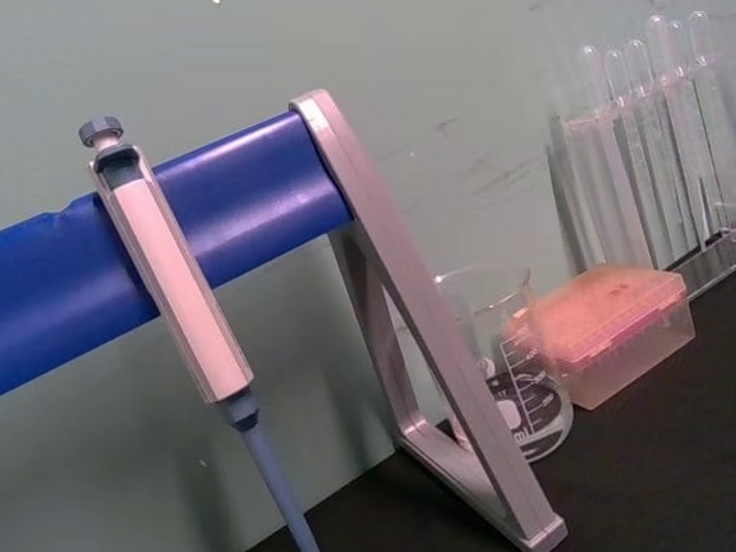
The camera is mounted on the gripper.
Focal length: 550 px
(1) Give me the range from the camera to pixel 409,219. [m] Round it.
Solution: Pixel 409,219 is at a depth of 0.50 m.
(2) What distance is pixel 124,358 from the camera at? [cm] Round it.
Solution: The distance from the camera to pixel 124,358 is 42 cm.
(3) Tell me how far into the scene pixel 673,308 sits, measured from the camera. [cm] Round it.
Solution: The range from the camera to pixel 673,308 is 48 cm.
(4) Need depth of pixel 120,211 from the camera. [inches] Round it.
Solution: The range from the camera to pixel 120,211 is 9 in.
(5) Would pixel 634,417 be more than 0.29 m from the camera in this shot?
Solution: yep
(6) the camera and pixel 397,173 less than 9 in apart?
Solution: nope
